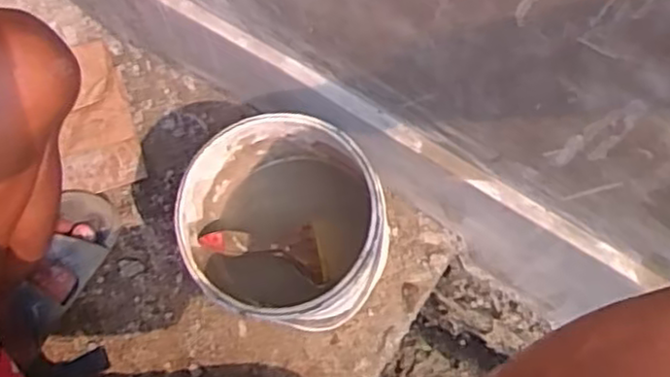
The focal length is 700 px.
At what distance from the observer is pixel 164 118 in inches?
32.11

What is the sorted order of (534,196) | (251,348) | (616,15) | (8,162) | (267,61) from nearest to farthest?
1. (616,15)
2. (8,162)
3. (534,196)
4. (267,61)
5. (251,348)

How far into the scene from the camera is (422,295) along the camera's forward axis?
2.464ft

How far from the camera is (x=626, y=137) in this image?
47.5cm

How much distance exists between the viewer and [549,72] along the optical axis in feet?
1.534

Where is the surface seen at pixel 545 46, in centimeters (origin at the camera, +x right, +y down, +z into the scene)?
(13.5, -9.2, 44.8)

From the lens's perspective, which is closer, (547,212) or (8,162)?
(8,162)

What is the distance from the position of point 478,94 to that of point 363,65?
0.376 ft

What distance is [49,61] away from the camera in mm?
468

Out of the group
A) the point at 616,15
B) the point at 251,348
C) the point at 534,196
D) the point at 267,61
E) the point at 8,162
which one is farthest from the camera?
the point at 251,348

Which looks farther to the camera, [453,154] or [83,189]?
[83,189]

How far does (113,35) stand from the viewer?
0.819 meters

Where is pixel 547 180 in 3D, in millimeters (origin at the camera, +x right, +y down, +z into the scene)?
(180, -7, 589)

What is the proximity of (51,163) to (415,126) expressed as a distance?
1.029 feet

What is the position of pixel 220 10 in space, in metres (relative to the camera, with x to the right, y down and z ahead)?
(-0.109, -0.171, 0.668)

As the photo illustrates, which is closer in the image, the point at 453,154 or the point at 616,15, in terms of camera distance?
the point at 616,15

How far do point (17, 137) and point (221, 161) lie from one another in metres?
0.221

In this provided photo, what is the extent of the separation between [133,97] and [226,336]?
30.0cm

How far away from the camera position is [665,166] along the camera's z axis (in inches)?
18.97

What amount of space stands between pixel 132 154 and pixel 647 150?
543 millimetres

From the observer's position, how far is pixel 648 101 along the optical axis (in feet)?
1.432

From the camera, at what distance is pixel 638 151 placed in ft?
1.582

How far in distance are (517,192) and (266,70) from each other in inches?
10.75
